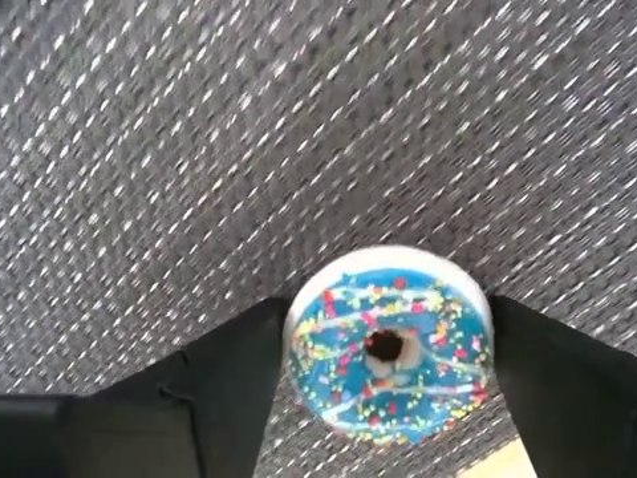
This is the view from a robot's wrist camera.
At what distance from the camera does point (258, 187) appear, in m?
0.102 metres
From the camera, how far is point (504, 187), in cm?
9.7 centimetres
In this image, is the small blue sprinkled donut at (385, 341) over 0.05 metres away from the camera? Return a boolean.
True
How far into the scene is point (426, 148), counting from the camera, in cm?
9.6 centimetres
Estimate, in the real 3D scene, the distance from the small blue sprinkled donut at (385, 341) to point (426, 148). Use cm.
4.4 centimetres
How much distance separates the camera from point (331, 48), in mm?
91 millimetres
